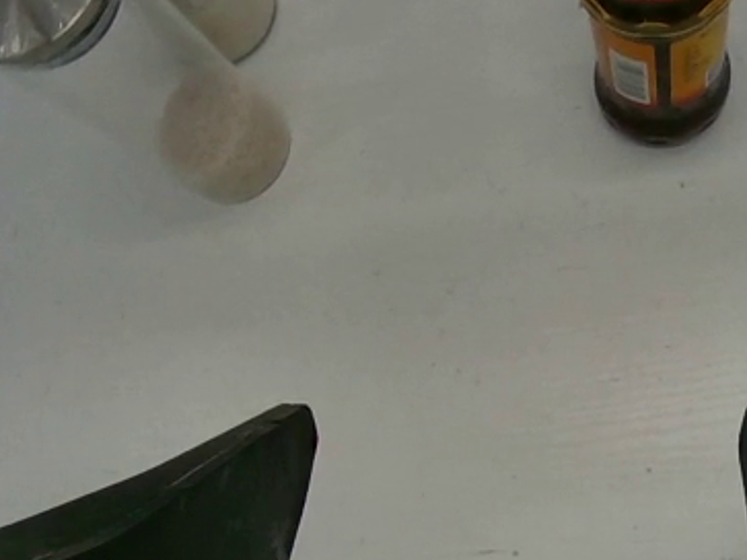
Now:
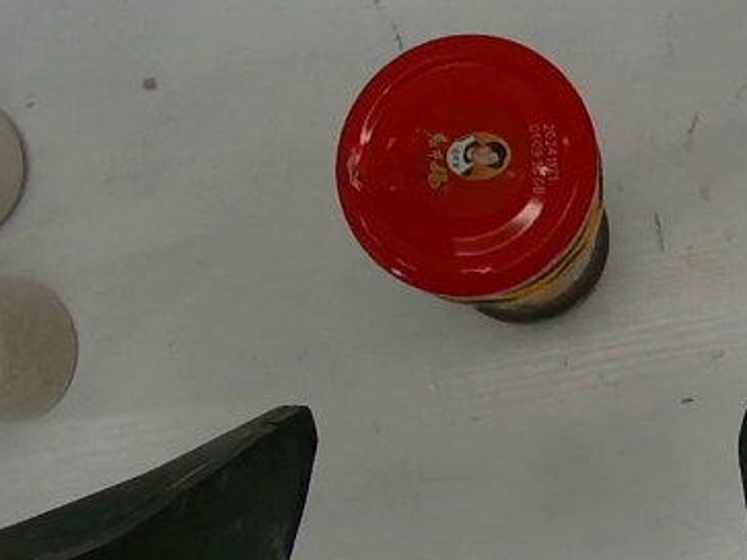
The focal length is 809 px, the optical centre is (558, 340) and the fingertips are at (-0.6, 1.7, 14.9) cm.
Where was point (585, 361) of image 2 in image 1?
[699, 184]
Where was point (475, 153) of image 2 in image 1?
out of view
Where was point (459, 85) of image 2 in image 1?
out of view
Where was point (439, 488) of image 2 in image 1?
[565, 276]
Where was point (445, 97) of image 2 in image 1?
out of view
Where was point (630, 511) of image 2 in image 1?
[725, 307]
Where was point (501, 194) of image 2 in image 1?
out of view
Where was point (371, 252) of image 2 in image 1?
out of view
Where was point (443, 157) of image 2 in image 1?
out of view
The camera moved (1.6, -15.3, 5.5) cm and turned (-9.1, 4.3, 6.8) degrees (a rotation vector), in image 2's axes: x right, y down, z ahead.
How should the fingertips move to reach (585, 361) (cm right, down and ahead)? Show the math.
Same point in image 1: (699, 184)
Lens distortion: small
With the camera's turn undone = (699, 184) rotated by (9.1, -4.3, -6.8) degrees = (614, 35)
Shift in y = 35 − 361 = -326 px
Pixels from centre = 35 − 340 = -305 px
Depth = (focal length × move down − pixels from centre × move ahead) / shift = (809 × (-15.3) − (-305) × 5.5) / (-326) = (-12377.7 − (-1677.5)) / (-326) = -10700.2 / (-326) = 32.8 cm
Right of the camera = (x − centre x) × depth / focal length = (585 − 558) × 32.8 / 809 = 1.1 cm
Down from the camera = (y − centre y) × depth / focal length = (361 − 340) × 32.8 / 809 = 0.9 cm
Offset = (right, down, depth) − fingertips = (1.1, 0.9, 32.8) − (-0.6, 1.7, 14.9) = (1.7, -0.8, 17.9) cm
Would the fingertips close on that exact spot? no
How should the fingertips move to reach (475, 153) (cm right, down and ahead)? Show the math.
Same point in image 1: out of view, so can't triangulate
Estimated depth ≈ 19.7 cm
Right of the camera = (x − centre x) × depth / focal length = (475 − 558) × 19.7 / 809 = -2.0 cm
Down from the camera = (y − centre y) × depth / focal length = (153 − 340) × 19.7 / 809 = -4.6 cm
Offset = (right, down, depth) − fingertips = (-2.0, -4.6, 19.7) − (-0.6, 1.7, 14.9) = (-1.4, -6.3, 4.8) cm
Would the fingertips close on that exact spot? no
